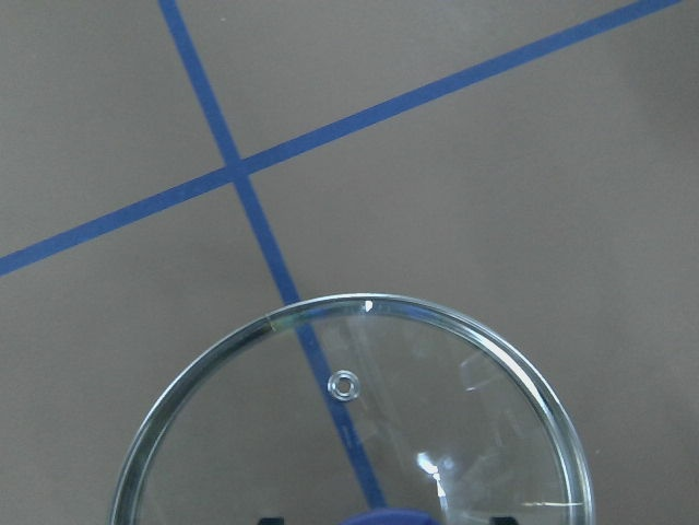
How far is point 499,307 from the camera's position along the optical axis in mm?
298

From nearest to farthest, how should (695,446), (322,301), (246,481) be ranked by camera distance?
(322,301) < (246,481) < (695,446)

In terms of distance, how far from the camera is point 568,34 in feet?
0.996

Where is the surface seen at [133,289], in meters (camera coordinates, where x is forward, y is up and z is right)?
(0.298, -0.014, -0.127)

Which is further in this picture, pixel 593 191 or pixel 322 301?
pixel 593 191

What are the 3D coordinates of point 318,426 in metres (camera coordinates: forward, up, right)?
(0.281, -0.089, -0.017)

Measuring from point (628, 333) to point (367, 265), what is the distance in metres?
0.158

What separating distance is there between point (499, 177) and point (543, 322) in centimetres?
8.9

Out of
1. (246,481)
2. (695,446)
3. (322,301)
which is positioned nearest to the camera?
(322,301)

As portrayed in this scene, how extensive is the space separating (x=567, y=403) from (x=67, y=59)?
1.180 feet

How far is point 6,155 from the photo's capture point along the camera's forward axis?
30.0 centimetres

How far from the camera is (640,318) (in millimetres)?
297

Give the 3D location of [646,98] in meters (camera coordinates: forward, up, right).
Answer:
(0.302, 0.099, 0.177)

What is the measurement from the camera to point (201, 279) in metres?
0.298

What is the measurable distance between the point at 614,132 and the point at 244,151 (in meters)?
0.220

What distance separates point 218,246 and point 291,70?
11.3 cm

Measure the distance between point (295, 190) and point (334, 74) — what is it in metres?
0.073

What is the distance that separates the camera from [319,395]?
28.1cm

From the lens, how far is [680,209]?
300 millimetres

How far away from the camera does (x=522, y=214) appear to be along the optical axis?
0.983 feet

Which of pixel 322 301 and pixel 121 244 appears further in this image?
pixel 121 244

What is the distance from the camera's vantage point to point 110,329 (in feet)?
0.974

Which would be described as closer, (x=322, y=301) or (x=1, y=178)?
(x=322, y=301)
